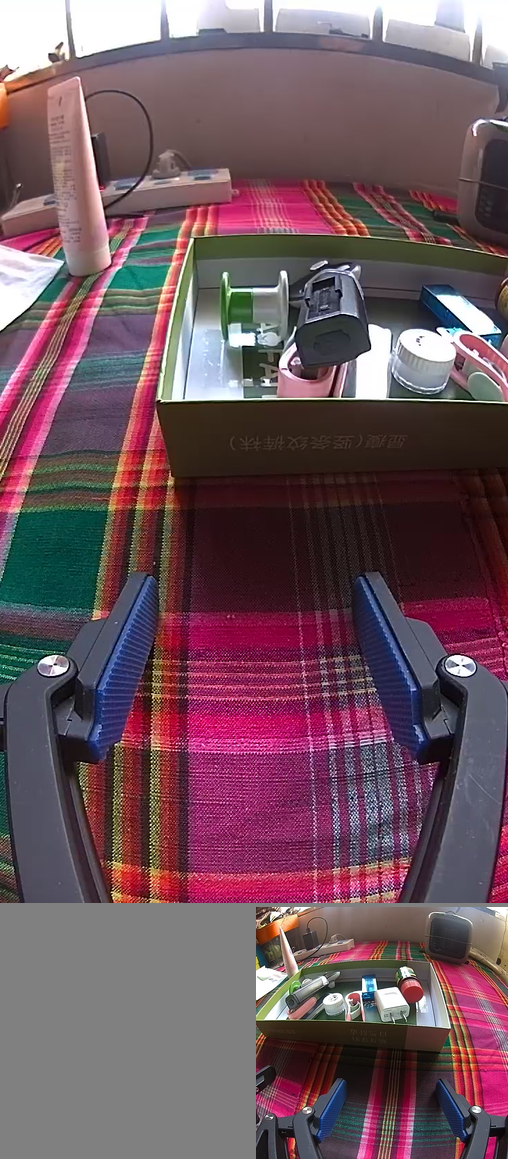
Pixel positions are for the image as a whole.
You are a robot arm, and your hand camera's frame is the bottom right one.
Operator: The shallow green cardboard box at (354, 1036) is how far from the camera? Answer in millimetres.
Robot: 134 millimetres.
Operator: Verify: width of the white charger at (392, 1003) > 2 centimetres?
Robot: Yes.
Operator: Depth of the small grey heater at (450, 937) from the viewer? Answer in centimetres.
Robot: 25.2 centimetres.
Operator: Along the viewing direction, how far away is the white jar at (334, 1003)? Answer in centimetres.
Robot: 16.0 centimetres.
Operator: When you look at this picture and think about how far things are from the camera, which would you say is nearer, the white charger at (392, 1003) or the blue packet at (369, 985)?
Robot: The white charger.
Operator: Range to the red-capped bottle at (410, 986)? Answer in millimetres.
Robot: 163 millimetres.
